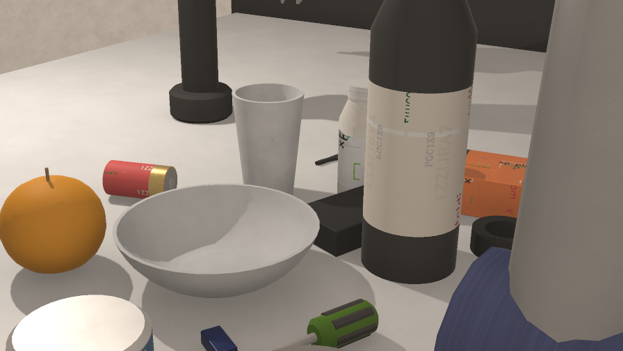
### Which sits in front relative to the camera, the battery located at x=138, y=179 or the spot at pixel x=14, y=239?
the spot at pixel x=14, y=239

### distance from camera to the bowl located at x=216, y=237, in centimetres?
about 64.0 centimeters

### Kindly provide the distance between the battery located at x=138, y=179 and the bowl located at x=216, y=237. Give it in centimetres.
about 11.7 centimeters

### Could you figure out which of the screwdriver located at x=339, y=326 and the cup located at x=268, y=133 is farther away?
the cup

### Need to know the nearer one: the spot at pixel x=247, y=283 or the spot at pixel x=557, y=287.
the spot at pixel x=557, y=287

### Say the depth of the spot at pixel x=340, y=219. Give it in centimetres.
about 64.0 centimeters

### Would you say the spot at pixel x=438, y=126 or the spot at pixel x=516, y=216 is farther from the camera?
the spot at pixel x=516, y=216

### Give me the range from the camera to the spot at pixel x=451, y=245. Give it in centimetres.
about 59.2 centimeters

